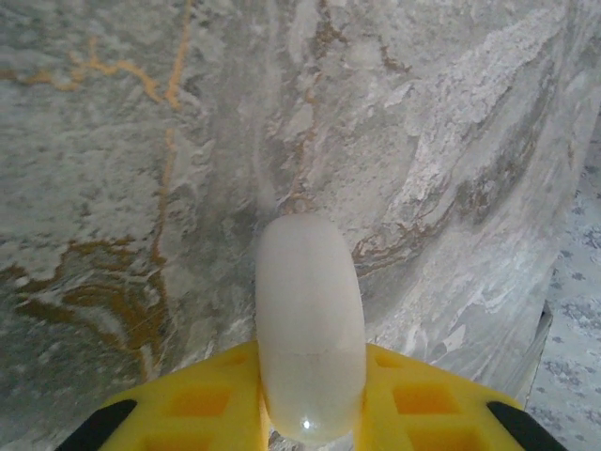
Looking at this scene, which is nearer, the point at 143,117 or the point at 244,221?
the point at 143,117

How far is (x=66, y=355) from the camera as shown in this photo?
0.07 m

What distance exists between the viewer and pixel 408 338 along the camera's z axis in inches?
7.41

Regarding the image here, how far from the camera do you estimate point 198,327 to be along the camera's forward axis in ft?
0.31

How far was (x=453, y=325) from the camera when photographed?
0.758 feet

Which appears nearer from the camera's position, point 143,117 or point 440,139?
point 143,117

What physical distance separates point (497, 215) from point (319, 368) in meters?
0.20

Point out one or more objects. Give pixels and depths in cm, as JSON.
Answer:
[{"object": "white round charging case", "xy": [310, 329], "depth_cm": 6.1}]

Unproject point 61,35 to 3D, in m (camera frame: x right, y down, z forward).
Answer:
(-0.039, -0.030, 0.058)

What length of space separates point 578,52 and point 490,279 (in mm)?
156

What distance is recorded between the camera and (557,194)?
1.011 feet

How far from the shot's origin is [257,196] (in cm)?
9.4

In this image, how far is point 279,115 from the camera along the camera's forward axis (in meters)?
0.09

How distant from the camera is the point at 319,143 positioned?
0.338 feet

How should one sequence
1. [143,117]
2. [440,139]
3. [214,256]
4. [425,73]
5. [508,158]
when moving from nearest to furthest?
1. [143,117]
2. [214,256]
3. [425,73]
4. [440,139]
5. [508,158]

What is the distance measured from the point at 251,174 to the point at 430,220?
0.332 ft

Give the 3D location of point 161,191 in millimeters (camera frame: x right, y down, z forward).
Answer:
(-30, -7, 76)

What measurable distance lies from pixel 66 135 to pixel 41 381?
48mm
